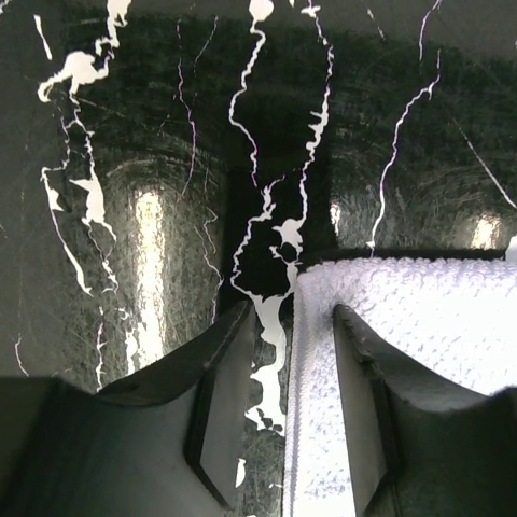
Q: Are my fingertips within 10 cm of the towel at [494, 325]?
A: Yes.
